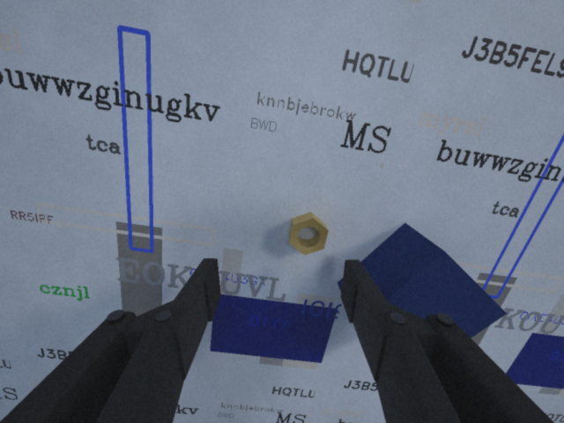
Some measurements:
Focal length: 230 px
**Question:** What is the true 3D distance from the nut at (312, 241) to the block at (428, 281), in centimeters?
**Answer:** 5.8 cm

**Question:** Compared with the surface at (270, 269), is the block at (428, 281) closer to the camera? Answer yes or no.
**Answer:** yes

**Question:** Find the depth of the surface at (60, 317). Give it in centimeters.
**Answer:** 15.3 cm

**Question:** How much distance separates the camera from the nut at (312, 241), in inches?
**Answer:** 5.2 in

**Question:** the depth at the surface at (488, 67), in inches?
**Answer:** 4.3 in

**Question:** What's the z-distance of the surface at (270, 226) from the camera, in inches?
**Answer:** 5.3 in

